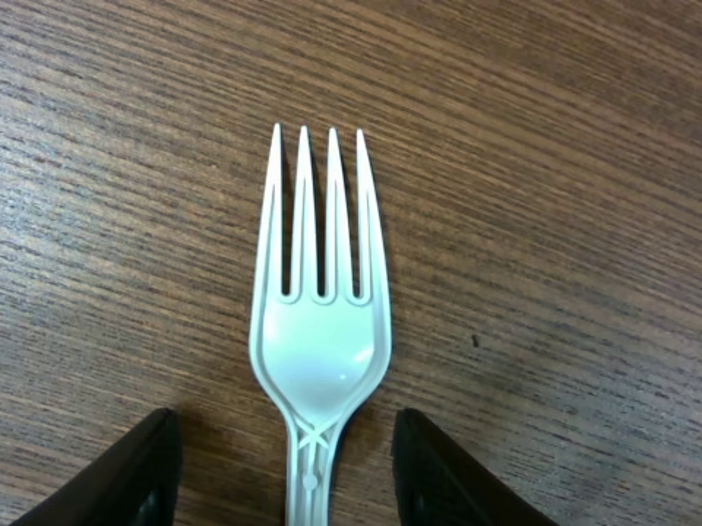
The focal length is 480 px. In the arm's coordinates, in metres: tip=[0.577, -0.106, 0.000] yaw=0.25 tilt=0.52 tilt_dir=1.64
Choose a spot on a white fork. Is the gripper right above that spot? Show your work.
White fork: pixel (318, 335)
Where the gripper would land: (285, 425)
Error right in the picture ~ 0.007 m
Error up in the picture ~ 0.019 m
Picture right, in the arm's axes = (cos(yaw), sin(yaw)) = (cos(0.25), sin(0.25)) = (0.969, 0.247)
Picture up, in the arm's axes = (-sin(yaw), cos(yaw)) = (-0.247, 0.969)
Move = error right * picture right + error up * picture up = 0.007 * (0.969, 0.247) + 0.019 * (-0.247, 0.969) = (0.002, 0.020) m
Target = tip + move = (0.577, -0.106) + (0.002, 0.020) = (0.579, -0.086) m
Length of the move = sqrt(0.002**2 + 0.020**2) = 0.02010 m
Lined up (within 0.02 m)? 0.02010 >= 0.02, so no
